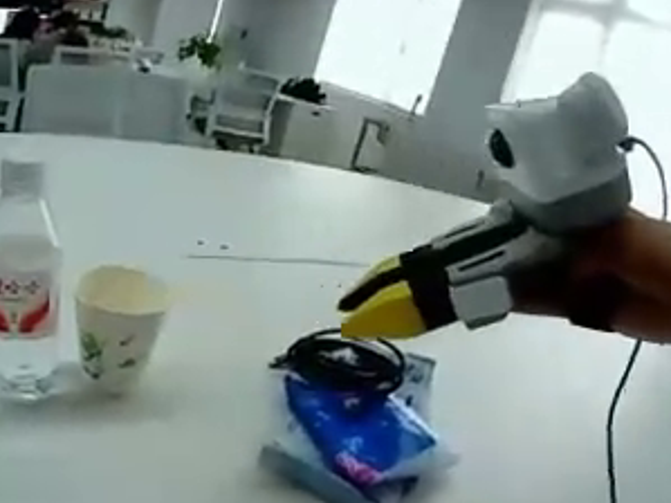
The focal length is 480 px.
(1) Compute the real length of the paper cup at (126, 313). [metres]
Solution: 0.089 m
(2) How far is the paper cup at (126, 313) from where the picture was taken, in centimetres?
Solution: 30.2 cm
